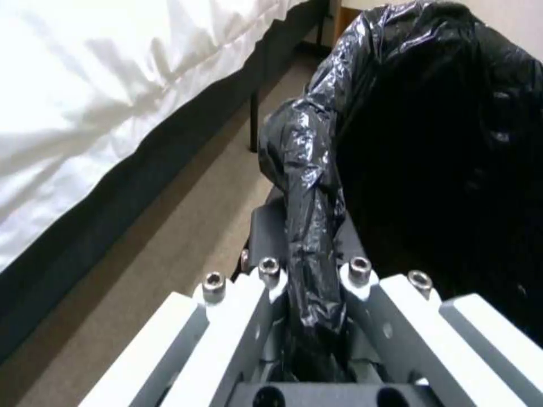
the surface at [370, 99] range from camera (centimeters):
15
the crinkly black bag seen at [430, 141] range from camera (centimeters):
19
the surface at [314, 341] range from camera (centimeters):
8
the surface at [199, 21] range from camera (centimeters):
38
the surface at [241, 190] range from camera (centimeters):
82
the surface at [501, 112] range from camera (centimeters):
17
